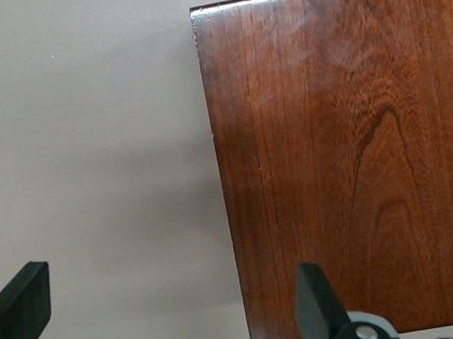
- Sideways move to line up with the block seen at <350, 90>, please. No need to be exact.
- 6 in to the right
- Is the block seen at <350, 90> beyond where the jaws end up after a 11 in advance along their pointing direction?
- No
